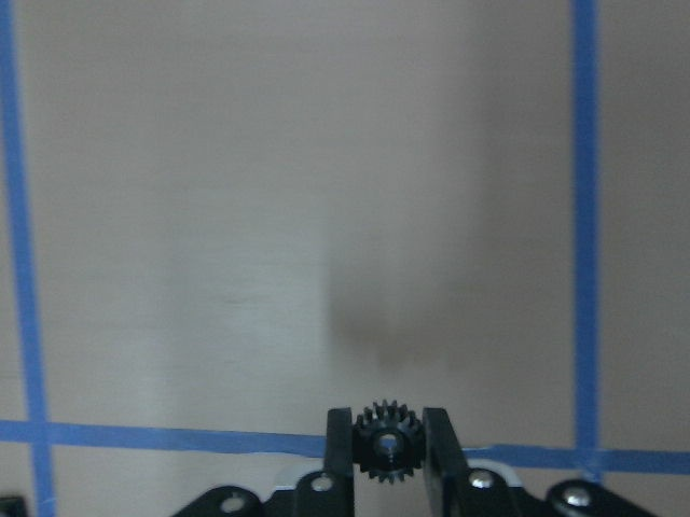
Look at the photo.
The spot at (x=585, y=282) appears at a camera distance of 205 millimetres.
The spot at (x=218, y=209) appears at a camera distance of 211 millimetres.
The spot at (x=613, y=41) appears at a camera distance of 198 millimetres.
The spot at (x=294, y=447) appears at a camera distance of 216 millimetres.
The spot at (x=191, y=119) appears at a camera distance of 209 millimetres.
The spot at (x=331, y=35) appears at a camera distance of 204 millimetres.
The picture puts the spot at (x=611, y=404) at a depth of 208 millimetres.
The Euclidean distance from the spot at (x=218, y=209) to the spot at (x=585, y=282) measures 155 millimetres.
